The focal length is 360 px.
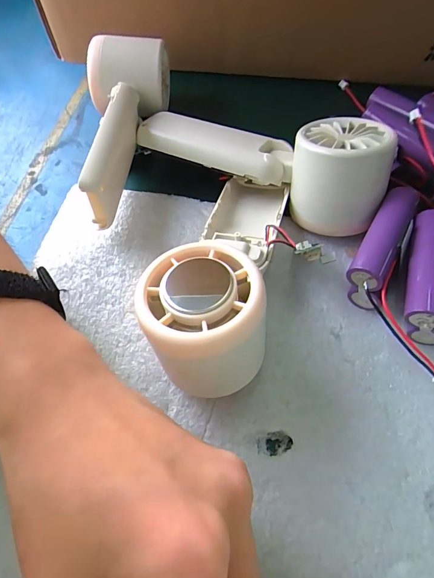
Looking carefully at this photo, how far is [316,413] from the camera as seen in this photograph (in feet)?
0.62

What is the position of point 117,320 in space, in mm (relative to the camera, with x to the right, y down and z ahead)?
(-58, 18, 212)

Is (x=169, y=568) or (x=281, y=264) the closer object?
(x=169, y=568)

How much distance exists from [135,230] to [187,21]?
0.34 meters

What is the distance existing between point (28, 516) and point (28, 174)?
1336 millimetres

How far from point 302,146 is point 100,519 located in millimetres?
192

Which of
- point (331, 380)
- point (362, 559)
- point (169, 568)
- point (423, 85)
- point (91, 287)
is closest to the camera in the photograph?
point (169, 568)

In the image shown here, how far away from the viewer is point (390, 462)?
7.14 inches

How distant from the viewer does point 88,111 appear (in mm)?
1341

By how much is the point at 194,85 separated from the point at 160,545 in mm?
352

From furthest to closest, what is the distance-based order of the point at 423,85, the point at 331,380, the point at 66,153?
the point at 66,153 > the point at 423,85 > the point at 331,380

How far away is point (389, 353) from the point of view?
20.2 cm

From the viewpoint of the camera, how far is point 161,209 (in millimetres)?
248

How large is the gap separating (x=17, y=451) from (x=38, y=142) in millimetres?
1414

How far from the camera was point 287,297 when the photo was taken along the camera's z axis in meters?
0.22

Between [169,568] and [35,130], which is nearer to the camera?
[169,568]

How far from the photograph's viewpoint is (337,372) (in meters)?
0.20

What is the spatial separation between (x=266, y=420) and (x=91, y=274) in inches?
5.20

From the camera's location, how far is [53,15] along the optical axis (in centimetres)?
28.9

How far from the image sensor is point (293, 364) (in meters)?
0.20

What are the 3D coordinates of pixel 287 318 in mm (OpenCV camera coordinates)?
(40, 16, 209)

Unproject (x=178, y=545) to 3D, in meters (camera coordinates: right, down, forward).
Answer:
(-0.011, 0.071, 0.106)
